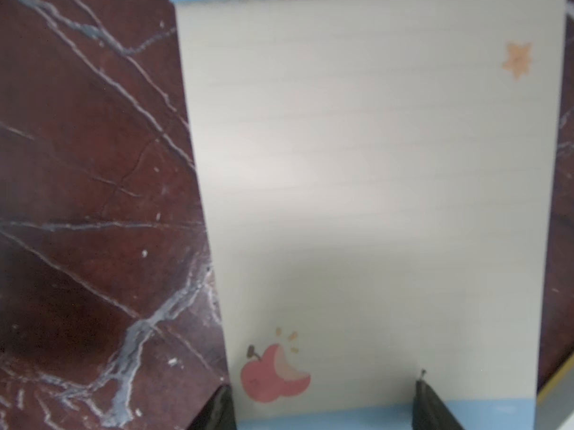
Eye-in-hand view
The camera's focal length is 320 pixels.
the pale top page at pixel (374,142) ahead of fingertips along the gripper's axis: 17 millimetres.
left or right from the fingertips to the pale top page at pixel (374,142): Right.
the pale top page at pixel (374,142) above/below tool axis (wrist cam): 68 millimetres up.
